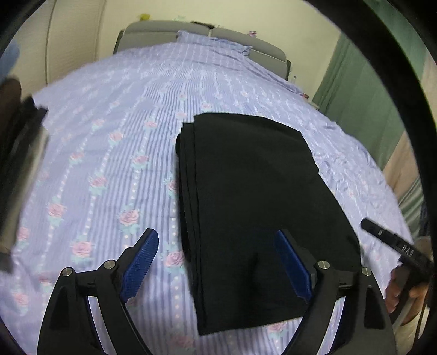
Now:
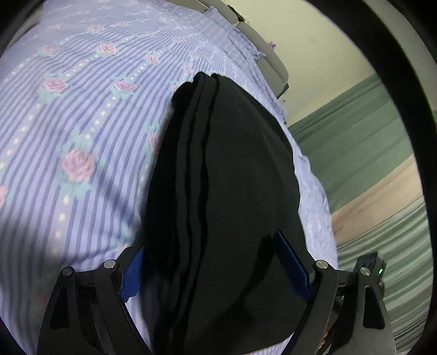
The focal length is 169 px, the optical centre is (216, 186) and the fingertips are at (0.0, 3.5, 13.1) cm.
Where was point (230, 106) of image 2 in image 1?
[207, 143]
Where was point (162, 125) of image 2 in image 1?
[175, 173]
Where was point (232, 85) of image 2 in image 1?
[207, 120]
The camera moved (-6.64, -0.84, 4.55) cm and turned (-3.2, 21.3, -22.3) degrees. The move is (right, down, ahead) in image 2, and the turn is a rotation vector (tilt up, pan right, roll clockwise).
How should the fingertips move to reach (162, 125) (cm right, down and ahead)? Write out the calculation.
Match in image 1: (175, 173)
Lens distortion: small
Corrected for the turn = (175, 173) rotated by (3.2, -21.3, 22.3) degrees = (111, 129)
Disparity in x = 111 − 162 = -51 px
Pixels from centre = 111 − 216 = -105 px
Depth = (focal length × move right − pixels from centre × move ahead) ÷ disparity = (169 × (-6.64) − (-105) × 4.55) ÷ (-51) = (-1122.16 − (-477.75)) ÷ (-51) = -644.41 ÷ (-51) = 12.6 cm
Right of the camera ≈ -4.3 cm
Down from the camera ≈ -4.9 cm
Offset = (right, down, depth) − fingertips = (-4.3, -4.9, 12.6) − (0.0, 3.5, 13.1) = (-4.3, -8.4, -0.5) cm
If I closed now, would that point be between the fingertips? no
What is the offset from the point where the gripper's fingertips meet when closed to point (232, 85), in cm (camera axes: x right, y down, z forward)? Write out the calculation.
Match in image 1: (207, 120)
Lens distortion: significant, but it mostly cancels in the depth
Corrected for the turn = (207, 120) rotated by (3.2, -21.3, 22.3) degrees = (172, 93)
Disparity in x = 172 − 232 = -60 px
Pixels from centre = 172 − 216 = -44 px
Depth = (focal length × move right − pixels from centre × move ahead) ÷ disparity = (169 × (-6.64) − (-44) × 4.55) ÷ (-60) = (-1122.16 − (-200.2)) ÷ (-60) = -921.96 ÷ (-60) = 15.4 cm
Right of the camera ≈ 1.7 cm
Down from the camera ≈ -10.6 cm
Offset = (right, down, depth) − fingertips = (1.7, -10.6, 15.4) − (0.0, 3.5, 13.1) = (1.7, -14.1, 2.3) cm
If I closed now, would that point be between the fingertips? no
